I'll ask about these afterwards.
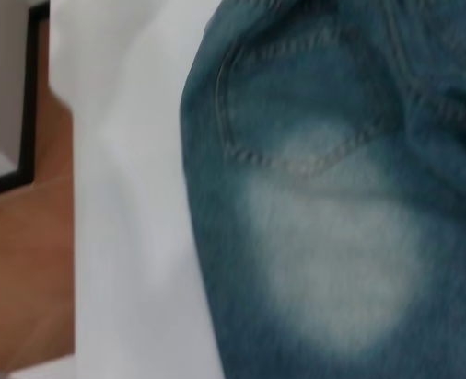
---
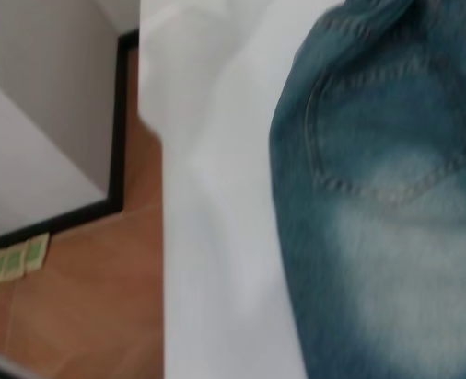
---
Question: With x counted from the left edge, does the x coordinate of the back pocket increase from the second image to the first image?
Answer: no

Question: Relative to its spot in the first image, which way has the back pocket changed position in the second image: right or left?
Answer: right

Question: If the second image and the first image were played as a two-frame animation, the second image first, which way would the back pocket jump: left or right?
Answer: left

